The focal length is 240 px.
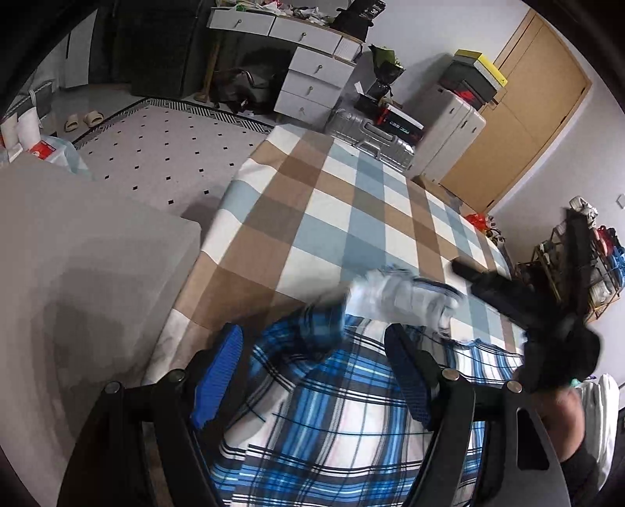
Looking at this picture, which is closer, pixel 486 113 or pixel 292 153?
pixel 292 153

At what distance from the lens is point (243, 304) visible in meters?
0.215

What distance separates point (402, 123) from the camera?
1040 millimetres

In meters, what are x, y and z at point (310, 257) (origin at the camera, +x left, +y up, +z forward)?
(0.001, 0.010, 0.273)

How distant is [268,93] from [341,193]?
1519 mm

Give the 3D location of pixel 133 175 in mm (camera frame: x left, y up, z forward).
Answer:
(794, 406, 802)

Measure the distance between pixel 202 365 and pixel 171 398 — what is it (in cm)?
2.0

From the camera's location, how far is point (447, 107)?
0.978 metres

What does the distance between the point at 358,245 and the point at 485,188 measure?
7.150ft

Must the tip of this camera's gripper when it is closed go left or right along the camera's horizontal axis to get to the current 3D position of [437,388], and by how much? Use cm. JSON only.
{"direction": "right", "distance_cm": 4.4}

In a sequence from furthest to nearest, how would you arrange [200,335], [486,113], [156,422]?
[486,113] → [200,335] → [156,422]

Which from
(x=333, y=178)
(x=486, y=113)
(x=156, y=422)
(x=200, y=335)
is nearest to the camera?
(x=156, y=422)

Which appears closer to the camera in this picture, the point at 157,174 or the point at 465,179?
the point at 157,174

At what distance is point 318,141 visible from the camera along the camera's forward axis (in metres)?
0.438

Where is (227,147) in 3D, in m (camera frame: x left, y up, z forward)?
(0.435, 0.617, 1.085)

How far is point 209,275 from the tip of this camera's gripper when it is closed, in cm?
13.0

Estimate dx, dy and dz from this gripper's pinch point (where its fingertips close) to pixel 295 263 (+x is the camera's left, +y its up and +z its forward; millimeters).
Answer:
(16, 38, 131)

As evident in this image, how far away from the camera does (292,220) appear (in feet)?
0.968

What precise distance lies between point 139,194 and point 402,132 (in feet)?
4.271

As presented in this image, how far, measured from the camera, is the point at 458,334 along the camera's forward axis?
11.83 inches

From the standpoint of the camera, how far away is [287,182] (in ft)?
1.086

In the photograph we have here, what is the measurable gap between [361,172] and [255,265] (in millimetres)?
301

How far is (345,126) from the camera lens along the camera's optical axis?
3.621ft

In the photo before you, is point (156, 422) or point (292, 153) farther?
point (292, 153)

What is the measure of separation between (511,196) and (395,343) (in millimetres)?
2527

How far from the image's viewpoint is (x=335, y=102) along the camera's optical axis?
1.245 meters

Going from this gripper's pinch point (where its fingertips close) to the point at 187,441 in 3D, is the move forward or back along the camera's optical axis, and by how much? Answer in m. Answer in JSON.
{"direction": "back", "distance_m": 0.084}
